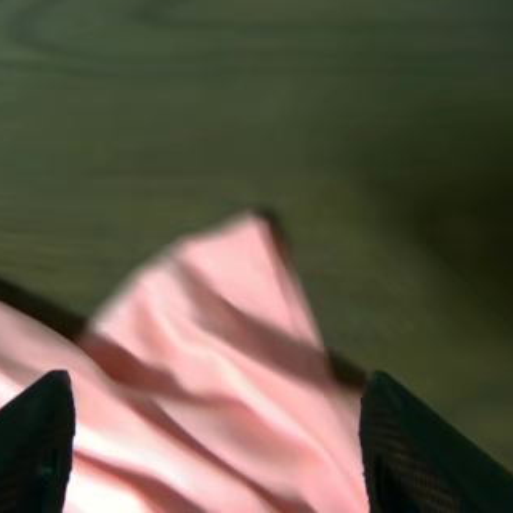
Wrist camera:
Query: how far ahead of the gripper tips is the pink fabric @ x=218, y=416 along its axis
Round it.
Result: 0.11 metres
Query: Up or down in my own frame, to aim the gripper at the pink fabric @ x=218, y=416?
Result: down
